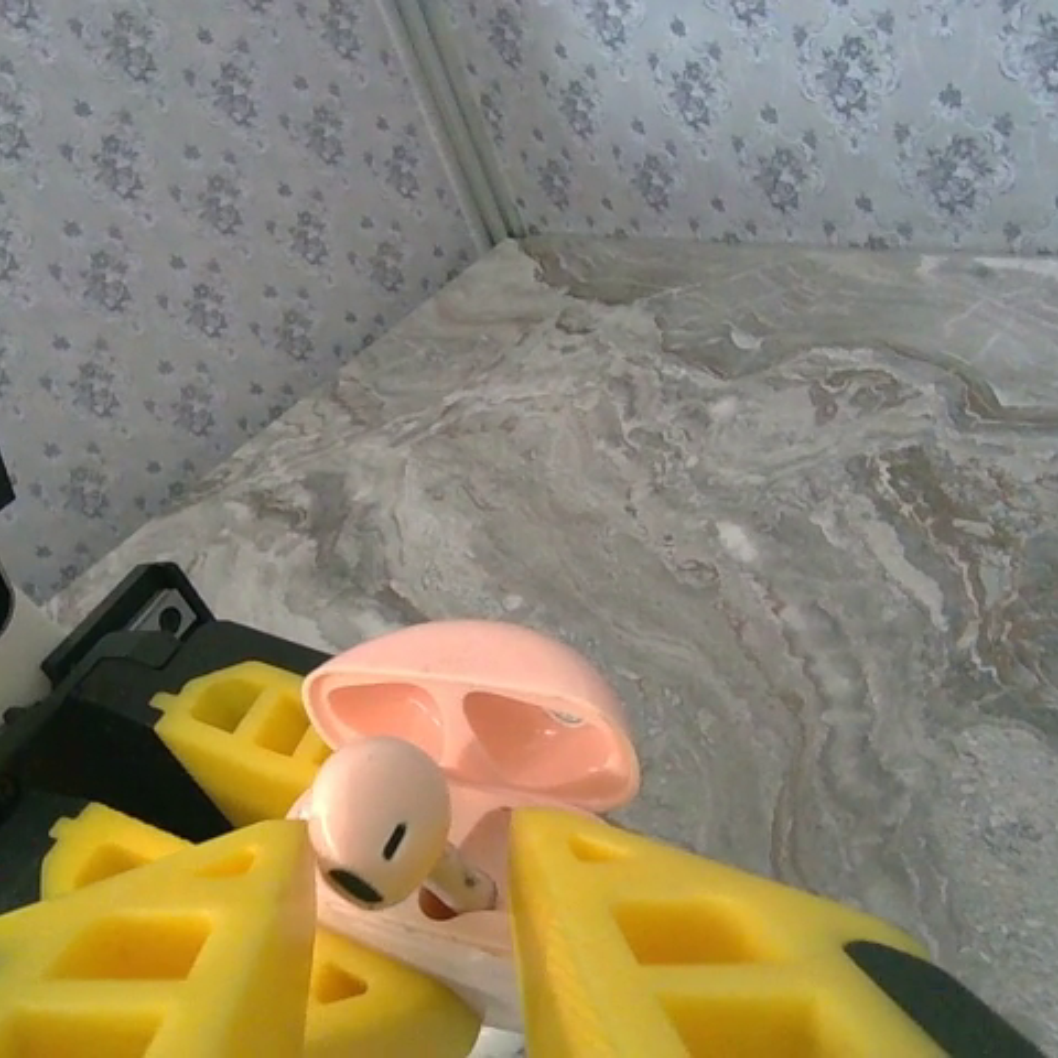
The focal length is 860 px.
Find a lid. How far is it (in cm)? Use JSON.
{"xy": [505, 706], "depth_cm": 11.0}
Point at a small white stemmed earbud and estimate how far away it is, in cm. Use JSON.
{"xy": [380, 799], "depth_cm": 8.8}
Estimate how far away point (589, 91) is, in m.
0.68
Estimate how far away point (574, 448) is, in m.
0.53
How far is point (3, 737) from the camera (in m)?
0.15
